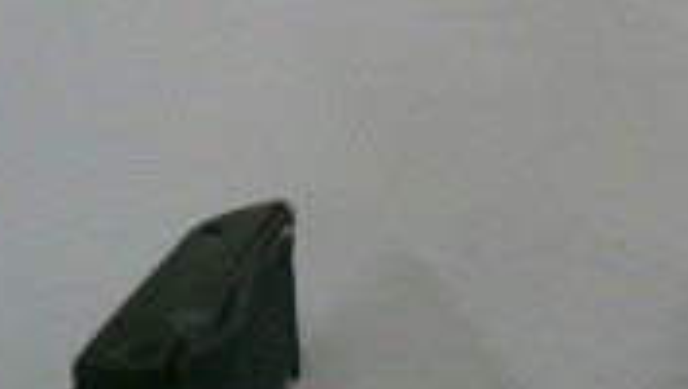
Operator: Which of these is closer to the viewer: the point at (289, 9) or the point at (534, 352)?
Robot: The point at (534, 352) is nearer.
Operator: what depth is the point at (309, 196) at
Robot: Estimated at 12.4 centimetres.
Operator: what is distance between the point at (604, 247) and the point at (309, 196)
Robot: Estimated: 4.3 centimetres.
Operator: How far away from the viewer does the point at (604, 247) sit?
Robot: The depth is 11.3 centimetres.
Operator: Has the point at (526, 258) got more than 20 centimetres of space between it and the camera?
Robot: nope
